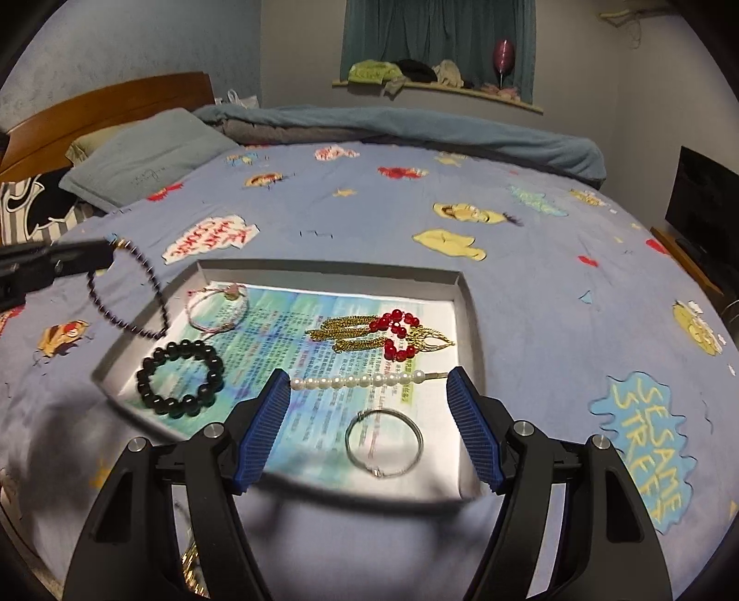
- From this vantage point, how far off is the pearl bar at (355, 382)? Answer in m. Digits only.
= 0.198
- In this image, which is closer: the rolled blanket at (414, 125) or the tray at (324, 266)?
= tray
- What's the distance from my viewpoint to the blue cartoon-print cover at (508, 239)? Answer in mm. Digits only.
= 378
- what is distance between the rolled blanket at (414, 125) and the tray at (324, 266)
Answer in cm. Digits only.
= 94.2
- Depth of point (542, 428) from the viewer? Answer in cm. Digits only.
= 15.7
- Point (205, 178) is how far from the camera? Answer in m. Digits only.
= 0.666
